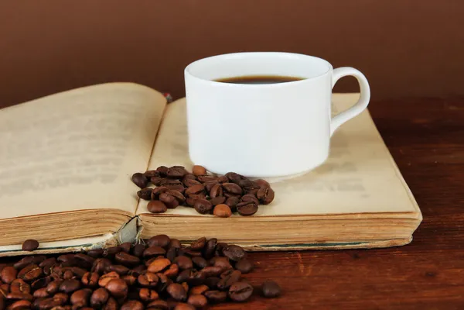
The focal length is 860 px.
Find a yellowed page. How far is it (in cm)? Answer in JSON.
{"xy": [319, 187], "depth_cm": 44.0}
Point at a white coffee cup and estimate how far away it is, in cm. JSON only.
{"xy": [264, 112], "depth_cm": 43.6}
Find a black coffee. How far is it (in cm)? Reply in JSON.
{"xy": [259, 79], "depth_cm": 49.3}
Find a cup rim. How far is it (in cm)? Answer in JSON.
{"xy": [255, 85], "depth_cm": 43.0}
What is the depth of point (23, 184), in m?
0.442
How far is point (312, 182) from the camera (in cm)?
44.7
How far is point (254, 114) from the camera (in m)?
0.436
